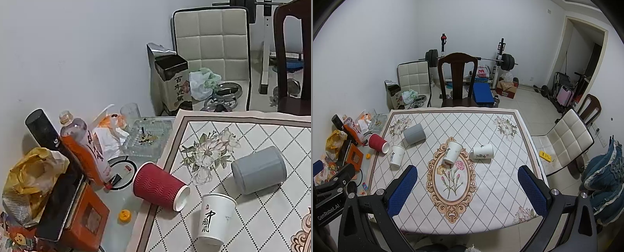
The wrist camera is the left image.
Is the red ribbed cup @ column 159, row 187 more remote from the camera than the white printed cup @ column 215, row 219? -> Yes
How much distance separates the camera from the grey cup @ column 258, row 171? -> 508 mm
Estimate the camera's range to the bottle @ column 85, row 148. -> 625 mm
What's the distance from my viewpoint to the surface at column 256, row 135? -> 676 mm
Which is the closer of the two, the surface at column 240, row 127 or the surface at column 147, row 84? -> The surface at column 240, row 127
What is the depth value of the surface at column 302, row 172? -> 550 mm
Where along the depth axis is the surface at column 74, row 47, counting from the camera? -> 766 mm
